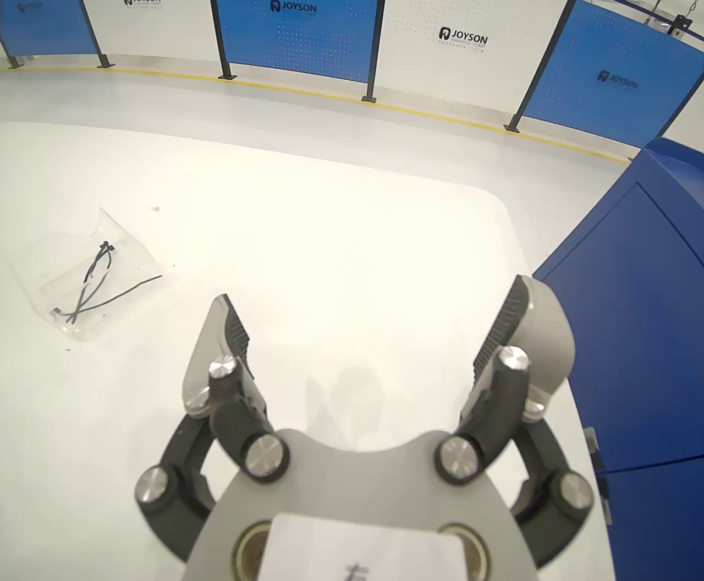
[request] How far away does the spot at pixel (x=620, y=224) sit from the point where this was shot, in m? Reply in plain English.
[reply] Along the camera's viewing axis, the spot at pixel (x=620, y=224) is 0.301 m out.
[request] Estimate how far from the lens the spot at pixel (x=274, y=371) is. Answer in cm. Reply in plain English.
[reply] The z-distance from the camera to the spot at pixel (x=274, y=371) is 21.6 cm.
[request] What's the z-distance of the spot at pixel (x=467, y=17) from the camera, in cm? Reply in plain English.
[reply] The range from the camera to the spot at pixel (x=467, y=17) is 201.1 cm.
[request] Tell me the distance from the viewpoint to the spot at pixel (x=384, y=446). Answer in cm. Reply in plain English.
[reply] In camera coordinates, the spot at pixel (x=384, y=446) has a depth of 19.2 cm.
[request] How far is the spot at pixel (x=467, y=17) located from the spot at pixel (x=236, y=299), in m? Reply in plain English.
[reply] A string stretched from the spot at pixel (x=467, y=17) to the spot at pixel (x=236, y=299) would measure 2.926 m.
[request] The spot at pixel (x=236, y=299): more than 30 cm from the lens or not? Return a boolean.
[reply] false
